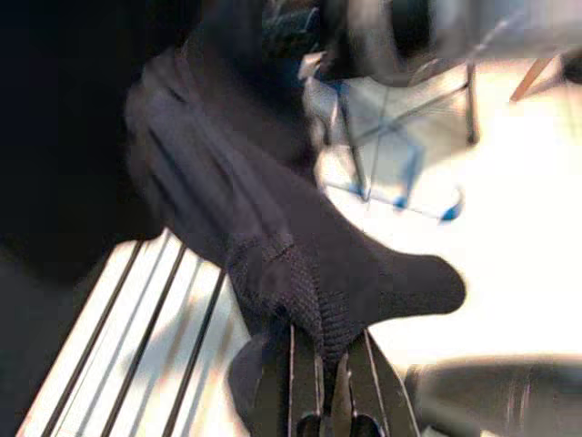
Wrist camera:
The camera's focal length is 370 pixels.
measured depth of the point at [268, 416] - 6.8 cm.
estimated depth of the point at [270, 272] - 9.4 cm.
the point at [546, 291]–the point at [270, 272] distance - 99.4 cm.
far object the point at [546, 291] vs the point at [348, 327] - The point at [546, 291].
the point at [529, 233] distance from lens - 92.9 cm.
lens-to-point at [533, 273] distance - 88.5 cm.
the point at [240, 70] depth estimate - 19.8 cm.
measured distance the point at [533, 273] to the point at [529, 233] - 10.7 cm.
